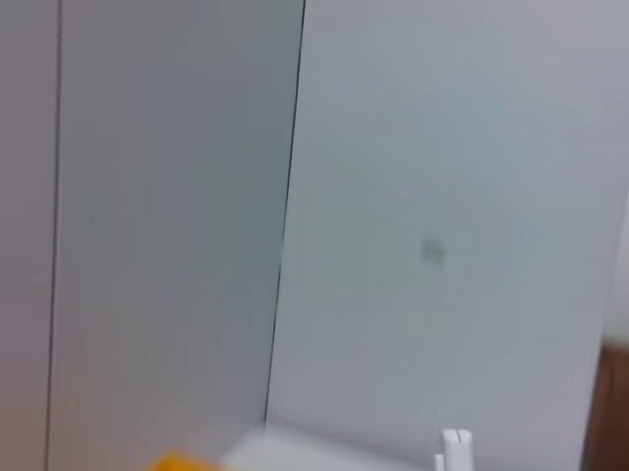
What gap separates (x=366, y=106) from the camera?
2.440ft

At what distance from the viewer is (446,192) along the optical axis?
2.410ft

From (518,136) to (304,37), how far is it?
0.937ft

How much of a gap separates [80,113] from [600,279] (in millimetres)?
583

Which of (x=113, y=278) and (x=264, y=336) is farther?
(x=264, y=336)

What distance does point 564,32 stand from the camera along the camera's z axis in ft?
2.14

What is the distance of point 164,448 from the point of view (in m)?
0.59

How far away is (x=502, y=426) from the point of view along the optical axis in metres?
0.77

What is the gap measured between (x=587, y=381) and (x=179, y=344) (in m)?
0.48

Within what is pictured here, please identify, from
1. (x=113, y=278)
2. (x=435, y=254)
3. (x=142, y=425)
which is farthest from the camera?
(x=435, y=254)

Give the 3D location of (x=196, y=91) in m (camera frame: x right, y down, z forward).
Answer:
(-0.101, -0.133, 0.542)

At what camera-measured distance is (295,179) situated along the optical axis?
31.36 inches

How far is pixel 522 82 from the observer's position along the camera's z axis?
26.69 inches

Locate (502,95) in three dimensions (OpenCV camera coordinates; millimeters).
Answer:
(222, -163, 688)

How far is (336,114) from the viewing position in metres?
0.76

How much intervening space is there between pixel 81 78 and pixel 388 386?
57.2 cm

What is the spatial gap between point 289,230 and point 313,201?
5.3 centimetres

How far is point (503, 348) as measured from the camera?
751 millimetres

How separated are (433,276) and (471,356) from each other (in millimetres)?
113

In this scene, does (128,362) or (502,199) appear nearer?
(128,362)

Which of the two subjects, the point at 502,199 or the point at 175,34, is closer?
the point at 175,34

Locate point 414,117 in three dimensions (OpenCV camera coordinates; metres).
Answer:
(0.129, -0.147, 0.727)

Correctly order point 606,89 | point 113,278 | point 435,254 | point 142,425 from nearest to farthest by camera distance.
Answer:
point 113,278
point 142,425
point 606,89
point 435,254
